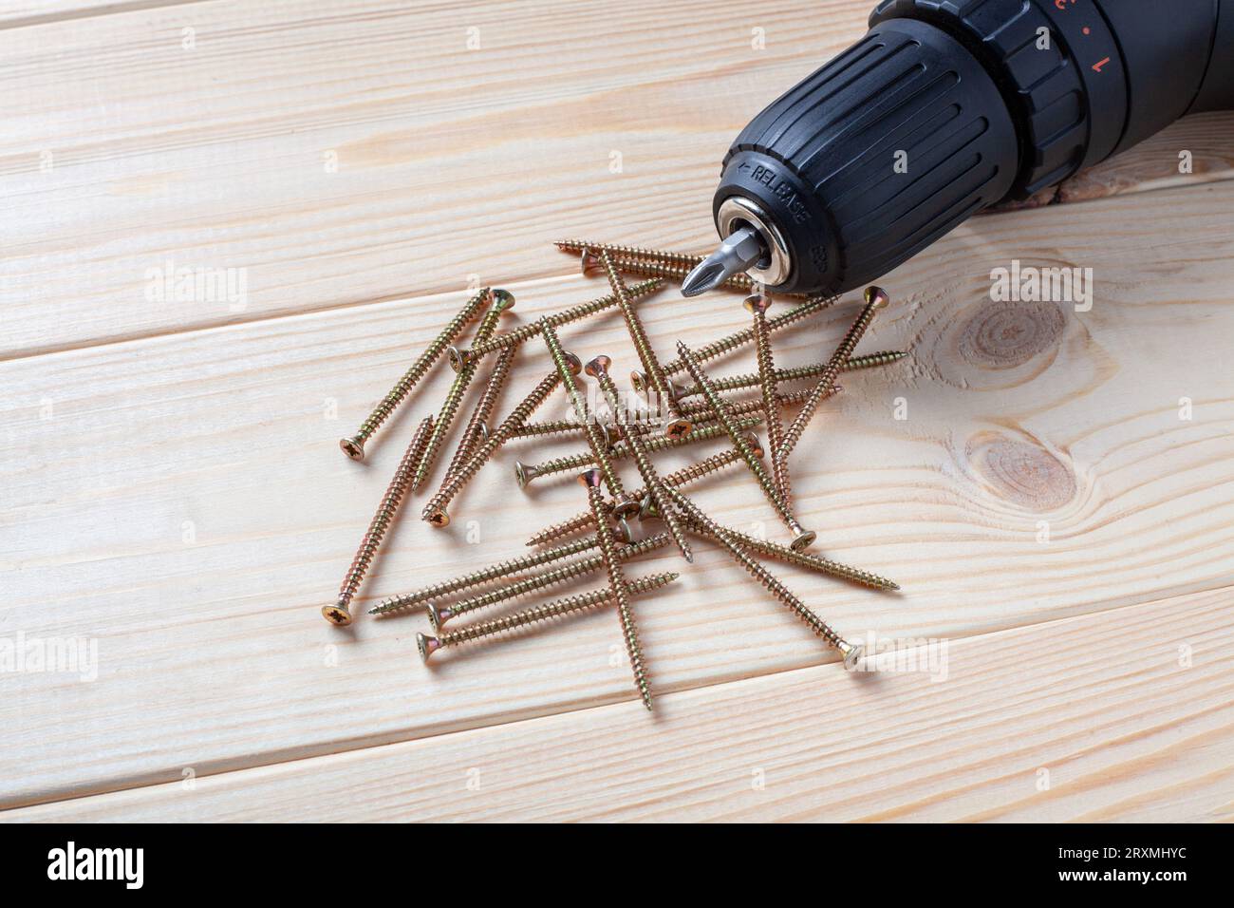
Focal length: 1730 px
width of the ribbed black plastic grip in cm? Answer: To fit around the ribbed black plastic grip, the fingers should spread 5 cm.
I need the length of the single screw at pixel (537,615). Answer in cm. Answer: Measured end to end, the single screw at pixel (537,615) is approximately 5 cm.
